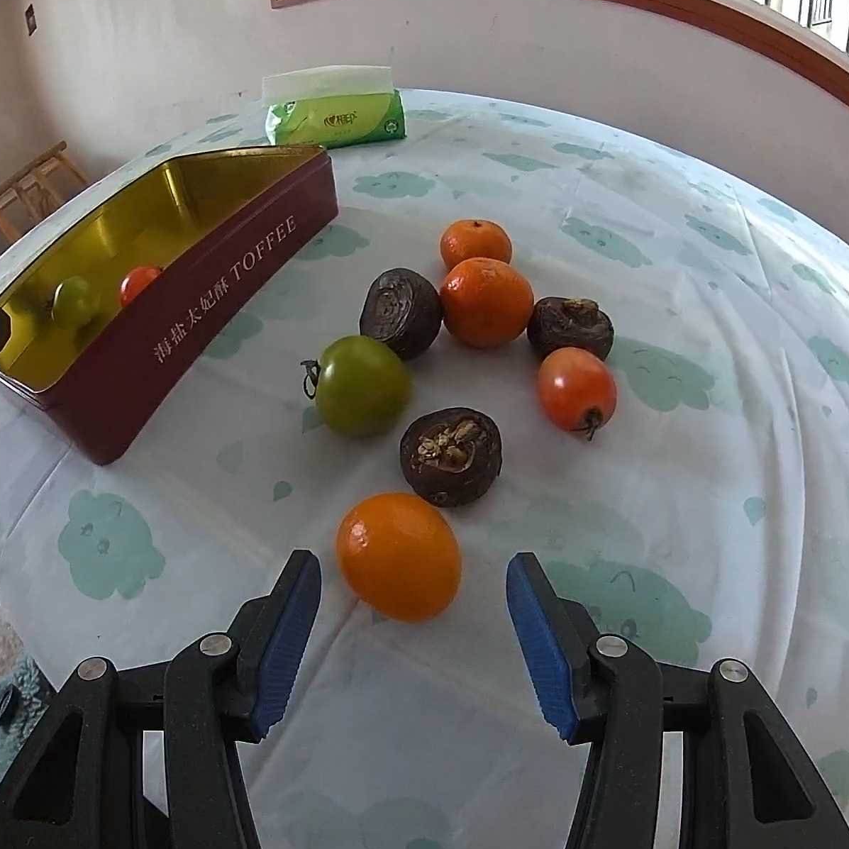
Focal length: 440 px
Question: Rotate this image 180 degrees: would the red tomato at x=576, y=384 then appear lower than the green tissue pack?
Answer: no

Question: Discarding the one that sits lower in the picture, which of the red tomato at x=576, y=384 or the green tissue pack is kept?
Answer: the green tissue pack

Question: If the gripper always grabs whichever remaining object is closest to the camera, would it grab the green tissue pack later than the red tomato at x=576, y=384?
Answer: yes

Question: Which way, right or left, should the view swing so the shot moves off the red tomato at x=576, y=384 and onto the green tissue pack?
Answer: left

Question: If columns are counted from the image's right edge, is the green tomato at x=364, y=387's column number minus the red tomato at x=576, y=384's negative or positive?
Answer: positive

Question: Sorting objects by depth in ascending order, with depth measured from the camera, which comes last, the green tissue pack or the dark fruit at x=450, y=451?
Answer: the green tissue pack

